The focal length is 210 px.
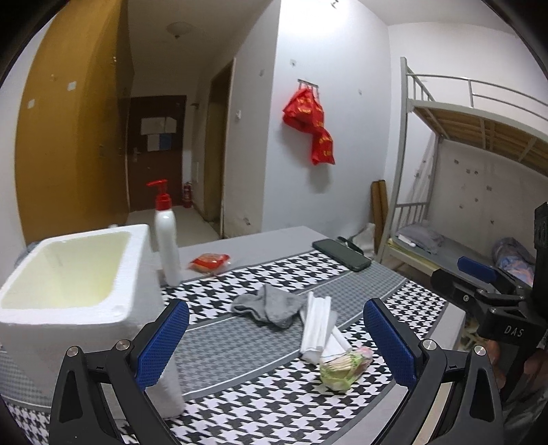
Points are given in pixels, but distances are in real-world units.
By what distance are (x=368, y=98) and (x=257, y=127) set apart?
4.112 feet

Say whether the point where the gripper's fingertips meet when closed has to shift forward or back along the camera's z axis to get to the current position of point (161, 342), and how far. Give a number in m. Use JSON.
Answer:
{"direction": "back", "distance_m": 0.056}

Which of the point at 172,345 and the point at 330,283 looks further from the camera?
the point at 330,283

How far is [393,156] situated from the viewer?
80.84 inches

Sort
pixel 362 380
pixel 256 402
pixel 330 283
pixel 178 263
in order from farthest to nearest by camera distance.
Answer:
pixel 330 283 > pixel 178 263 > pixel 362 380 > pixel 256 402

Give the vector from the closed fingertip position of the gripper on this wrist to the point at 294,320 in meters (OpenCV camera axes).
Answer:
(0.030, 0.098, 0.192)

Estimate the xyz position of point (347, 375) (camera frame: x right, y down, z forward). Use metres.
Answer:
(0.083, 0.159, 0.197)

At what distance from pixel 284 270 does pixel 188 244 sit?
1983mm

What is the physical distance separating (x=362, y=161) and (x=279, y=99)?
110.2cm

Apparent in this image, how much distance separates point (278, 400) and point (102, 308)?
20.5 cm

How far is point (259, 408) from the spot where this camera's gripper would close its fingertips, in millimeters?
164

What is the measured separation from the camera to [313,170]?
5.277 feet

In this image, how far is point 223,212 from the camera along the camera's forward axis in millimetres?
2201

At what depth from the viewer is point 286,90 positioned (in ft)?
4.00

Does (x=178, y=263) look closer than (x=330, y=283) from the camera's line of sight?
Yes

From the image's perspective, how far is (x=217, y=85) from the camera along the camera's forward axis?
212.2 centimetres

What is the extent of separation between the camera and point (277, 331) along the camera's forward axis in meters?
0.30

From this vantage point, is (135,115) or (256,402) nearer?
(256,402)

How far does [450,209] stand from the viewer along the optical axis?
1.58 meters

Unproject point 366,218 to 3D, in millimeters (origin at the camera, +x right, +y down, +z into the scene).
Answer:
(1052, -231, 2269)

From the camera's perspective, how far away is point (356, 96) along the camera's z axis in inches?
61.13

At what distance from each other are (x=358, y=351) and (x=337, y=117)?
1.81m

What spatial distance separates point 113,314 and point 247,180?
1.64 m

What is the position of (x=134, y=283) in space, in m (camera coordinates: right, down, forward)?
(-0.100, 0.032, 0.122)

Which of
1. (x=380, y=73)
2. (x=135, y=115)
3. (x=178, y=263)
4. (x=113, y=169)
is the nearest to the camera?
(x=178, y=263)

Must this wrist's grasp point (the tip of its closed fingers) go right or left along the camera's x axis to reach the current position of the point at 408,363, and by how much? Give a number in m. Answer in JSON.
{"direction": "right", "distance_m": 0.051}

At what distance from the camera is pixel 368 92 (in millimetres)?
1612
